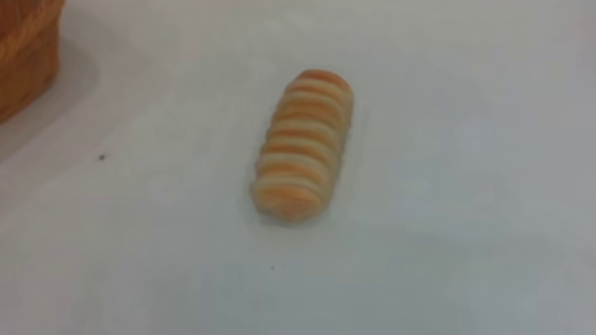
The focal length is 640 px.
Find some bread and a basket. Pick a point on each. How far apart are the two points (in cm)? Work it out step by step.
Bread: at (303, 143), depth: about 49.3 cm
Basket: at (26, 46), depth: about 47.8 cm
Gap across the image: about 21.5 cm
Depth gap = 49.3 - 47.8 = 1.5 cm
Distance = sqrt(gap across the image^2 + depth gap^2) = sqrt(21.5^2 + 1.5^2) = 21.6 cm
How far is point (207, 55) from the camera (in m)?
0.596
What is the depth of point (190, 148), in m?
0.539
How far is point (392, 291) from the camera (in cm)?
47.5
